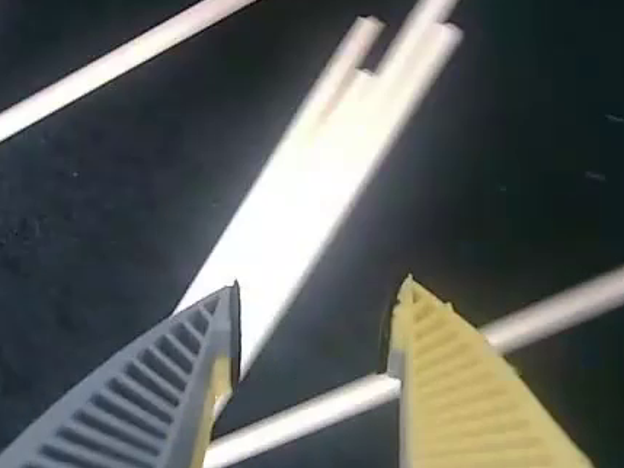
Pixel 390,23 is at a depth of 16.5 centimeters.
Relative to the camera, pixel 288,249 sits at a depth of 17.9 centimeters.
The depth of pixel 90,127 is 17.5 centimeters.
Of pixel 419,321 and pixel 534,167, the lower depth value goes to pixel 419,321.
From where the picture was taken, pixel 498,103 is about 16.8 centimeters away.
